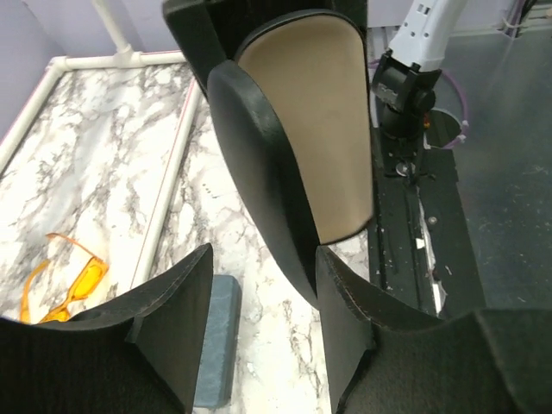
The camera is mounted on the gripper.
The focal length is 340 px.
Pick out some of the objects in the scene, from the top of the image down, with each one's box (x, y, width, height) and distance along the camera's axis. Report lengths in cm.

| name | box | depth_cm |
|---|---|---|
| white pipe frame | [0, 0, 201, 287] | 77.1 |
| orange safety glasses | [20, 233, 89, 90] | 50.3 |

